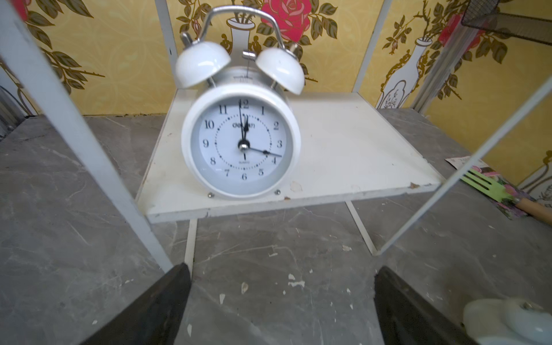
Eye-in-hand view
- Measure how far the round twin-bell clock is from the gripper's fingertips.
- 8.3 cm
